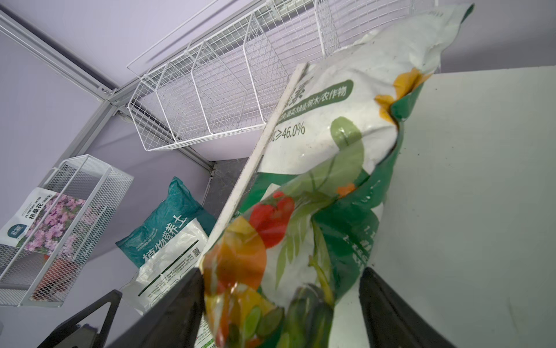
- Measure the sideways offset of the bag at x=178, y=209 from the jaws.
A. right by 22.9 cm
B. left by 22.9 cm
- B
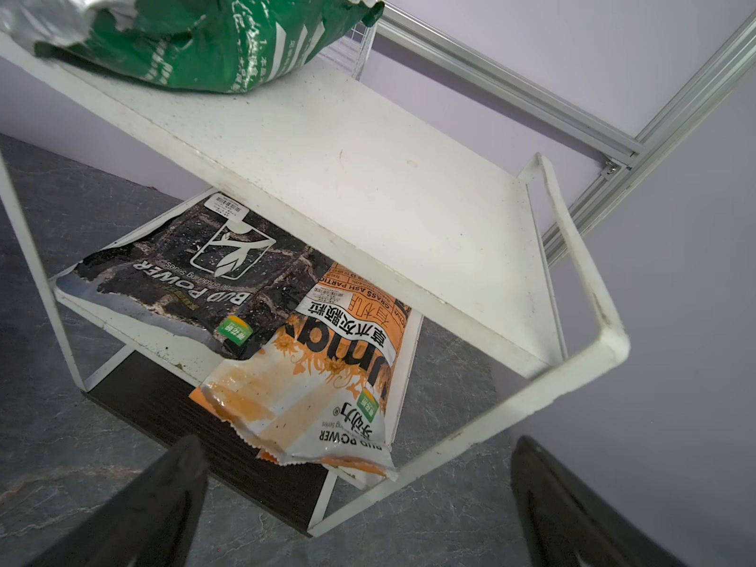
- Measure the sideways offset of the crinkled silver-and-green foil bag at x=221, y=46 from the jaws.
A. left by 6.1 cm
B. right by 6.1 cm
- A
